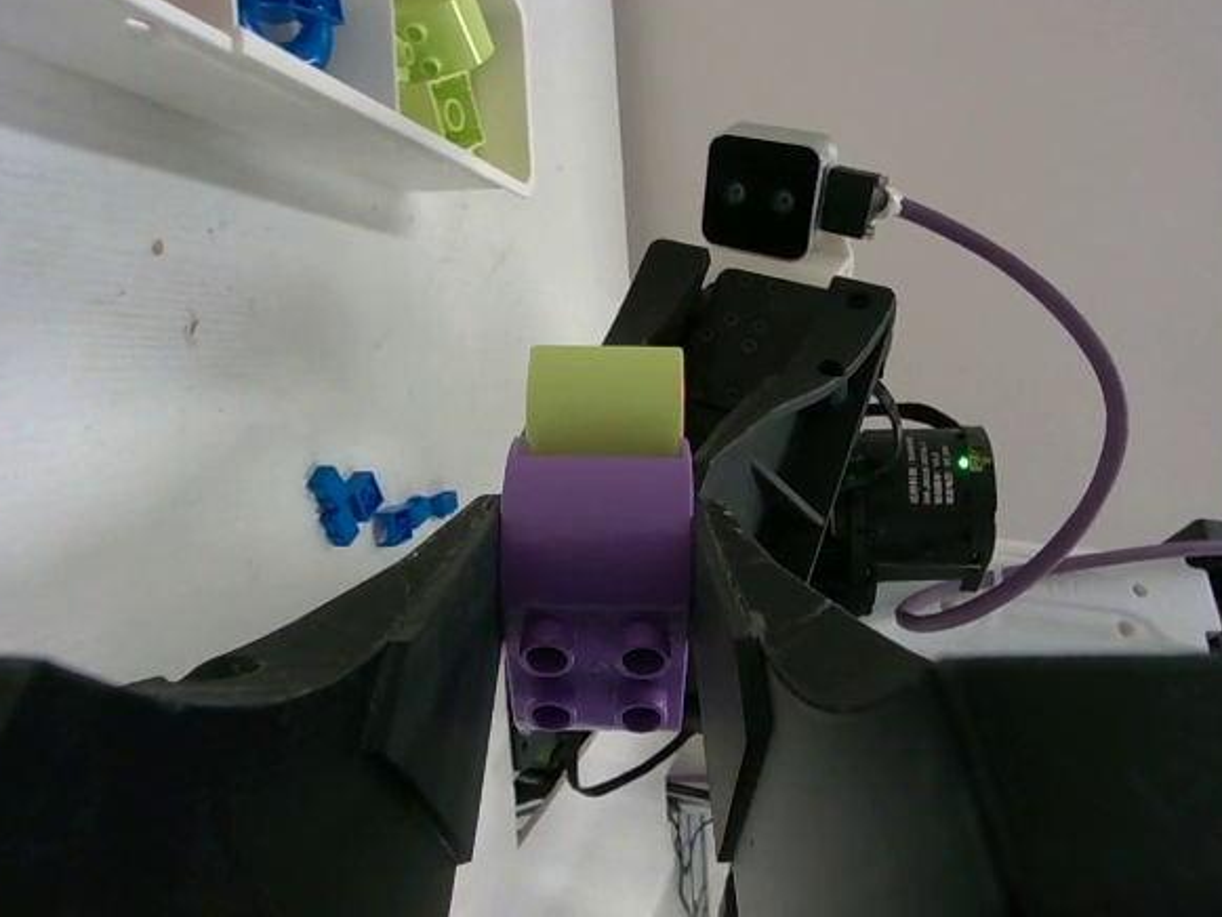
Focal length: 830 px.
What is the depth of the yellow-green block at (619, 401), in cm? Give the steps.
True span ~ 2.8 cm
Endpoints: (528, 401), (682, 401)
Span in the image = 682 - 528 = 154 px
Depth = focal length * true span / span in the image = 830 * 2.8 / 154 = 15.1 cm
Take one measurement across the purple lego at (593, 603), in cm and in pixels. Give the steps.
True span ~ 5.2 cm
Endpoints: (590, 729), (598, 456)
Span in the image = sqrt((598 - 590)**2 + (729 - 456)**2) = 273 px
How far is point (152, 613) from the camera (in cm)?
24.8
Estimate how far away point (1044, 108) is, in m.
0.724
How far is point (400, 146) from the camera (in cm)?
29.6
